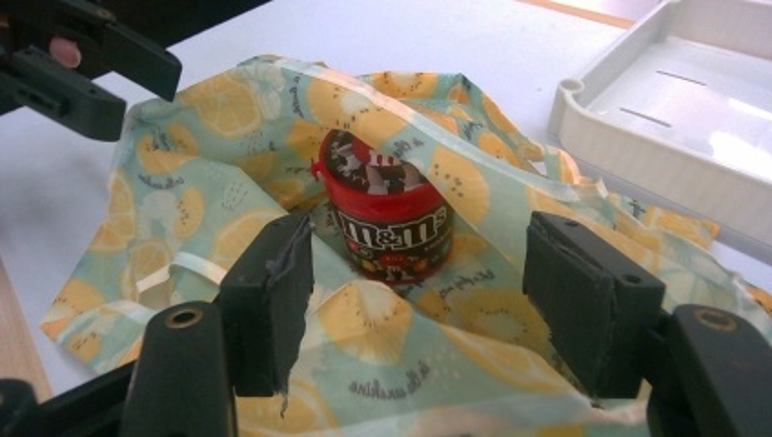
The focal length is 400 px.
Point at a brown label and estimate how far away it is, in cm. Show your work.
Position in the image: (396, 248)
Opposite edges: (348, 247), (448, 242)
Size in the image = √((448 − 348)² + (247 − 242)²) = 100 px
Actual size ≈ 5.2 cm
Depth = focal length × actual size ÷ size in the image = 400 × 5.2 ÷ 100 = 20.8 cm
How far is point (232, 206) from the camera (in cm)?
20.3
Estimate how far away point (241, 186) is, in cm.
20.8
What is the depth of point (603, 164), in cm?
25.0
